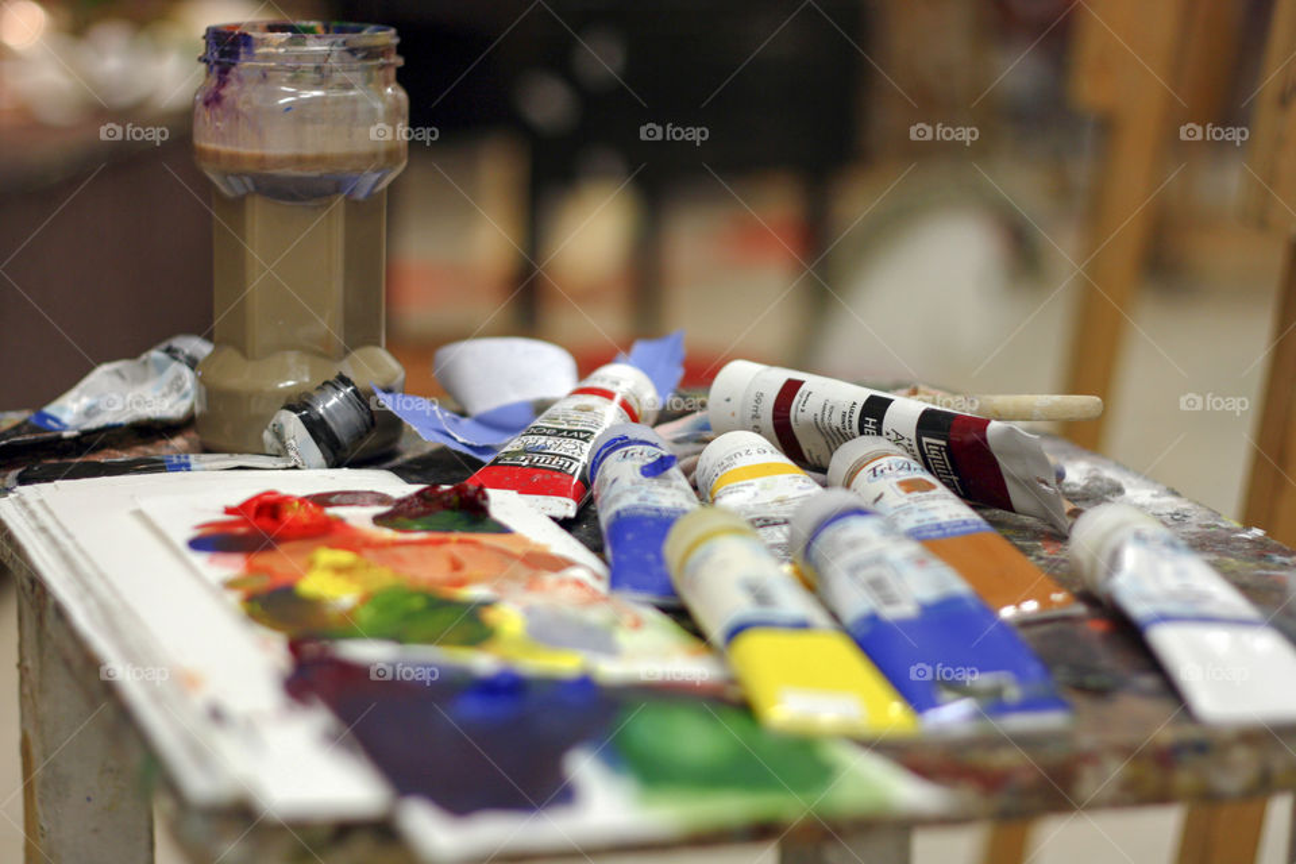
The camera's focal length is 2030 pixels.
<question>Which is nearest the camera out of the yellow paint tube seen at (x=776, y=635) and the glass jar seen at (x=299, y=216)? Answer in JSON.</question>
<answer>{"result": "yellow paint tube"}</answer>
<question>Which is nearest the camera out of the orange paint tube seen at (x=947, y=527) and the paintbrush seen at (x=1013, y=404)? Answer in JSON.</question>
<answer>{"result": "orange paint tube"}</answer>
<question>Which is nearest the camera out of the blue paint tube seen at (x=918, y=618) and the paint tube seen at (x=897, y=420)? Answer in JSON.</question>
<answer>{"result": "blue paint tube"}</answer>
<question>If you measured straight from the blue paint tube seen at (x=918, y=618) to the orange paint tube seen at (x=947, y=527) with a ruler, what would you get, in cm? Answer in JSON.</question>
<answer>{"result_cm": 7.3}</answer>
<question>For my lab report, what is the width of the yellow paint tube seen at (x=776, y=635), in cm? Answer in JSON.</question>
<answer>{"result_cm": 3.0}</answer>
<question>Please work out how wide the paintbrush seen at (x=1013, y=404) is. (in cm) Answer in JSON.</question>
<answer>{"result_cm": 0.8}</answer>
